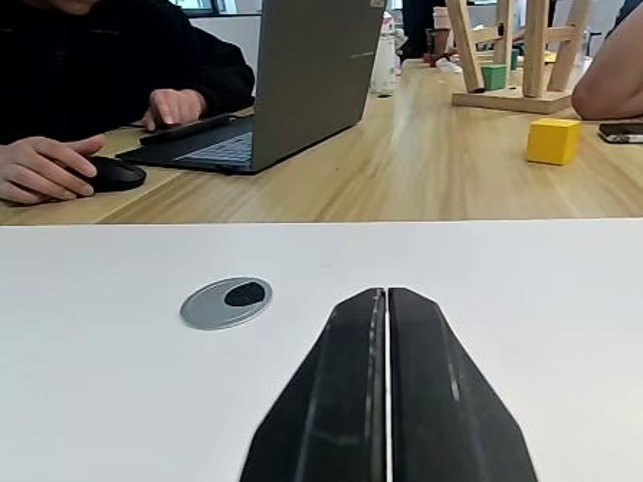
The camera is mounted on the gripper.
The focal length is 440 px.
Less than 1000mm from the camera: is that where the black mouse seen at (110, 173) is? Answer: yes
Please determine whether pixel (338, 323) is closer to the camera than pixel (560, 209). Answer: yes
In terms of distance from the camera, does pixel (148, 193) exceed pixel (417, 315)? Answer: yes
